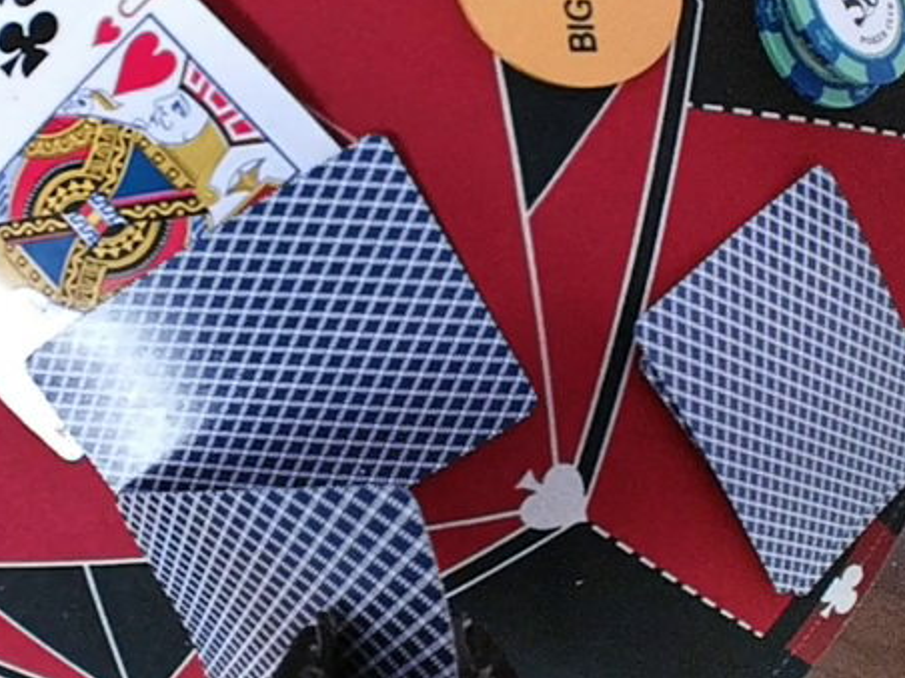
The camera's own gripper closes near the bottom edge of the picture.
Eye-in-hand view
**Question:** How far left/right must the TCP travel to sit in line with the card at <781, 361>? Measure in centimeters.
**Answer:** Looks like 8.6 centimeters right.

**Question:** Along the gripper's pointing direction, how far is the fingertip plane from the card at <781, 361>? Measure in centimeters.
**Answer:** That'd be 5.3 centimeters.

